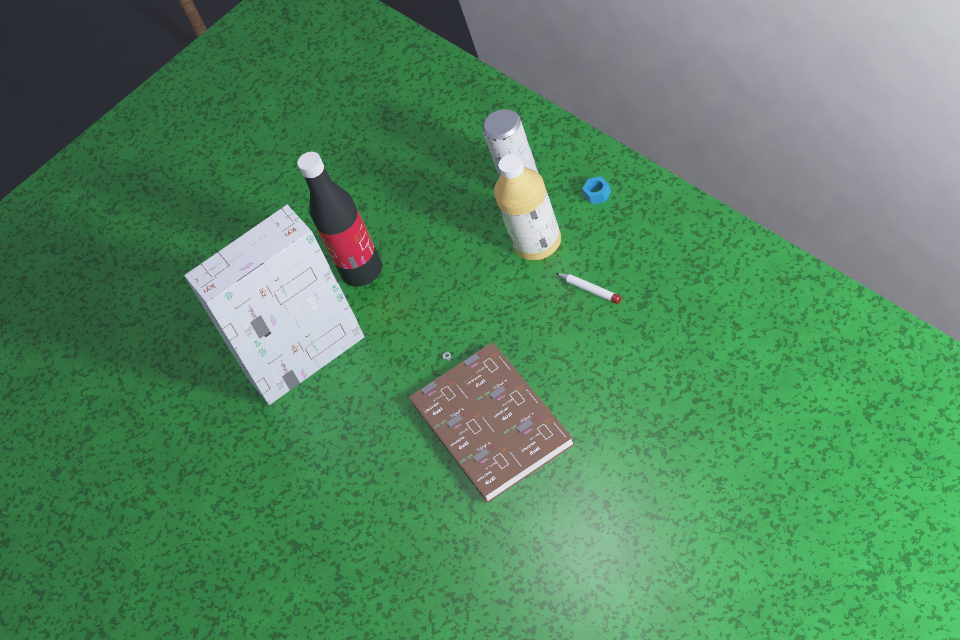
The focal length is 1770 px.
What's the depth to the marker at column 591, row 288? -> 2.32 m
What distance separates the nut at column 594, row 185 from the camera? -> 2.43 m
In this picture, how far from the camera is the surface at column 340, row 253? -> 2.38 m
